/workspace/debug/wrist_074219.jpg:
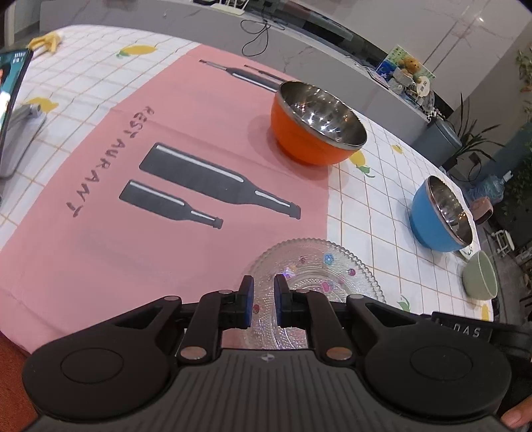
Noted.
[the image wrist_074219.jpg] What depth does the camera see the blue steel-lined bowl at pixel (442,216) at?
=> 10.6 inches
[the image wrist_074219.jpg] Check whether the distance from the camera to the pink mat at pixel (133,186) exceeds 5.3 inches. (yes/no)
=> Yes
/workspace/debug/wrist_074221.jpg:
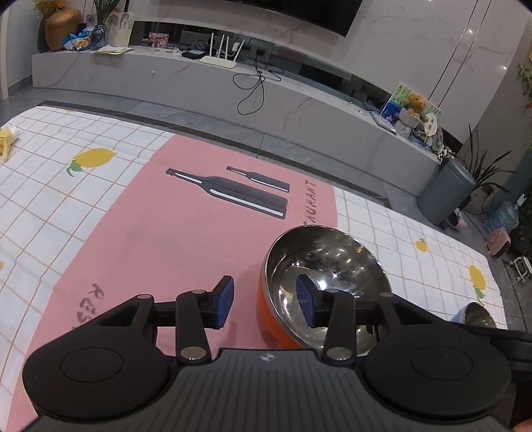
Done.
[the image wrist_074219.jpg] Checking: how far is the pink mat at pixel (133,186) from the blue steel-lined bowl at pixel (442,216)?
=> 14.2 inches
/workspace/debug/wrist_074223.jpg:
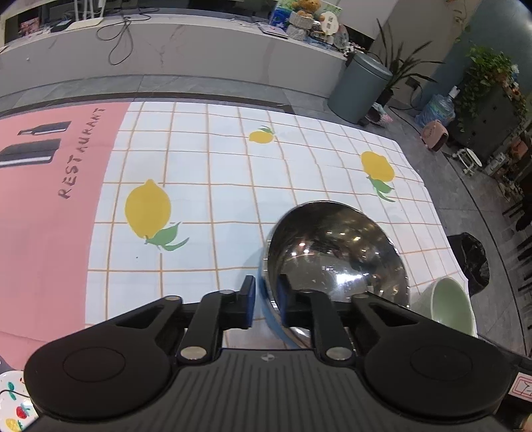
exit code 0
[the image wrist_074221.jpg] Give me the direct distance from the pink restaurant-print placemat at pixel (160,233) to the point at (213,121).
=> 45.2 inches
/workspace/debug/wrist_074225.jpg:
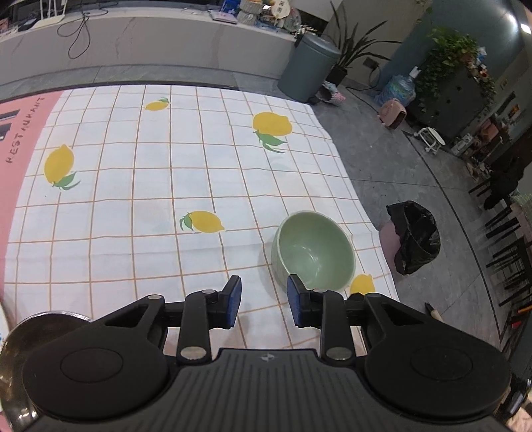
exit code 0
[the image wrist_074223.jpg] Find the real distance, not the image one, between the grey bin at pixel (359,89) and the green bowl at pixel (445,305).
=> 48.9 inches
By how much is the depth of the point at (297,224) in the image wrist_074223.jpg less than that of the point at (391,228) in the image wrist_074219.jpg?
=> 4.9 inches
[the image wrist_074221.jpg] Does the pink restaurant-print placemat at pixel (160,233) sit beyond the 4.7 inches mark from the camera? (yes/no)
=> Yes
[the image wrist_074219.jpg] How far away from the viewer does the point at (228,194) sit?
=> 9.3 inches
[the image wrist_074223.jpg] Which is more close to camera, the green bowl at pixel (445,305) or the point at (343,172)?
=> The green bowl at pixel (445,305)
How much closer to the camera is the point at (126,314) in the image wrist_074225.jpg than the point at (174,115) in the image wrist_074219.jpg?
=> 7.4 inches
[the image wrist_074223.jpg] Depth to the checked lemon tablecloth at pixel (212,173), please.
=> 10.3 inches
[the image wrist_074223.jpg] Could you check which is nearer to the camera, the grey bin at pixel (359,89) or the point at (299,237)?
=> The point at (299,237)
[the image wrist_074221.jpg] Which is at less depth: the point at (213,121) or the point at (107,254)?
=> The point at (107,254)
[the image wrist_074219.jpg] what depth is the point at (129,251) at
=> 6.8 inches
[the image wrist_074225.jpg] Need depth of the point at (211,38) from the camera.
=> 40.2 inches
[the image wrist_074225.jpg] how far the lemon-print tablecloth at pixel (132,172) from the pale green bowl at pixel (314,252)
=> 9.4 inches
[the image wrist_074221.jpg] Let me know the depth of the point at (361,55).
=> 43.8 inches
